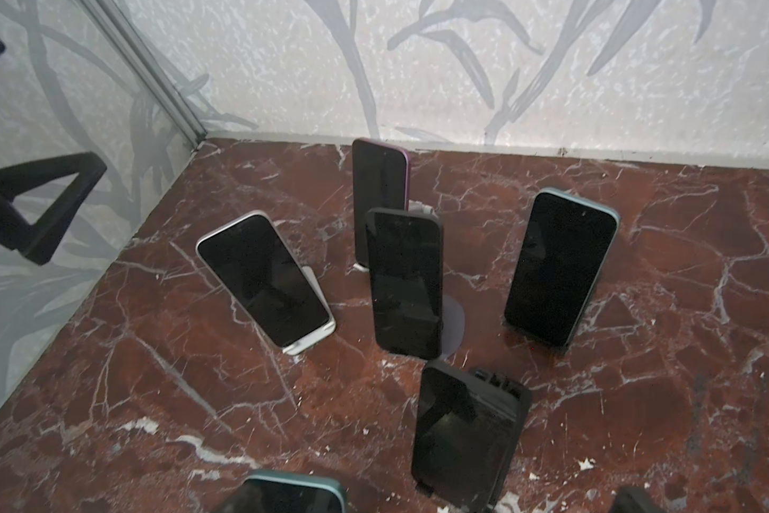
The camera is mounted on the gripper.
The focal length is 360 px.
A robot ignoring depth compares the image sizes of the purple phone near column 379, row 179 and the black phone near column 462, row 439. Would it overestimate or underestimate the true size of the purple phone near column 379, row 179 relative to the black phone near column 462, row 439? underestimate
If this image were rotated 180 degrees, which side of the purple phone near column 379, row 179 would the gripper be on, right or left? left
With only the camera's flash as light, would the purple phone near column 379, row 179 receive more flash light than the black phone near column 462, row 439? no
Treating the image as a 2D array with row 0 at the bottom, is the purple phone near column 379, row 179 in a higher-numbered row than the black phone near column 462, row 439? yes
